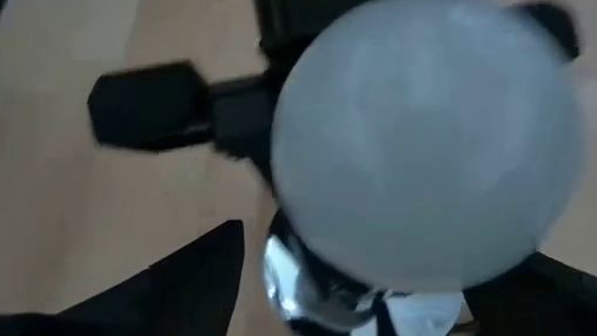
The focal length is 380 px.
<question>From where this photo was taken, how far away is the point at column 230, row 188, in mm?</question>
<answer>294 millimeters</answer>
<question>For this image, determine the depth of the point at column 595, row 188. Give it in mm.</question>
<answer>297 millimeters</answer>
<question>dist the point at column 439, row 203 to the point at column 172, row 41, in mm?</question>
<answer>334 millimeters</answer>
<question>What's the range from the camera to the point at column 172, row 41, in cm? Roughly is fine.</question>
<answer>34 centimeters</answer>
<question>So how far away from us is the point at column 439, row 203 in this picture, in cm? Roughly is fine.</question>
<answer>6 centimeters</answer>
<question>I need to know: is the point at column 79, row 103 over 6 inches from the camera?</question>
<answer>Yes</answer>
